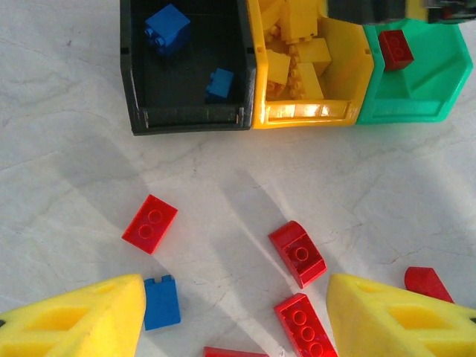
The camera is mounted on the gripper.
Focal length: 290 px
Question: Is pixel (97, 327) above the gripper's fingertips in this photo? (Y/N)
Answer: N

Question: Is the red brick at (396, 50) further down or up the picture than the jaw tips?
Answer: up

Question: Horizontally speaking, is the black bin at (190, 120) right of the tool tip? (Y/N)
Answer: N

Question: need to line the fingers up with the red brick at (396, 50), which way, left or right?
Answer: right

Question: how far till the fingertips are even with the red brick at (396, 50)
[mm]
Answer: 344

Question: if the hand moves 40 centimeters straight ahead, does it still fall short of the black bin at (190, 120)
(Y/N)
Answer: N

